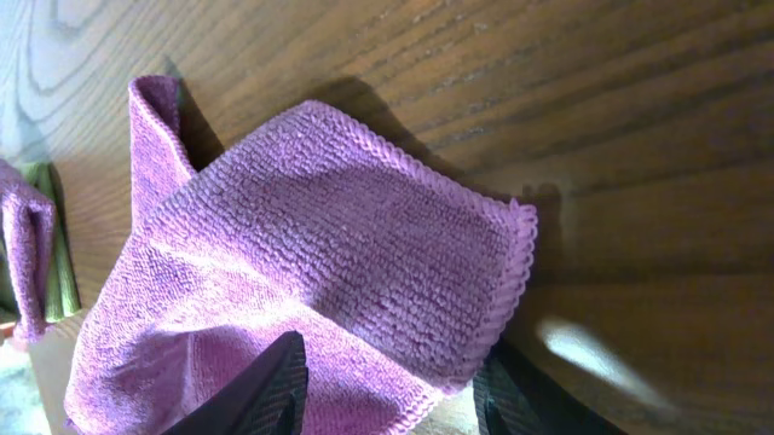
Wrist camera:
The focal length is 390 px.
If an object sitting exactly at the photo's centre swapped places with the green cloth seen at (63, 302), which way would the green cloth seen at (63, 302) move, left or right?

right

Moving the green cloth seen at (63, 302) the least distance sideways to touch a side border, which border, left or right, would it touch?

left

